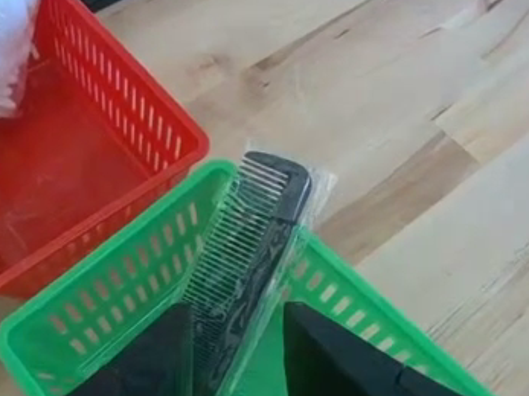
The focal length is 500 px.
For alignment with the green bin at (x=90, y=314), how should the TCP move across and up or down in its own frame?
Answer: left by 5.5 cm, then down by 4.4 cm
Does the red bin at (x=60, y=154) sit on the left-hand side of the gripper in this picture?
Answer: yes
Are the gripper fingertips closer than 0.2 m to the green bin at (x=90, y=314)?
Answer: yes
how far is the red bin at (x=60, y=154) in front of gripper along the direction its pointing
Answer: 17.1 cm
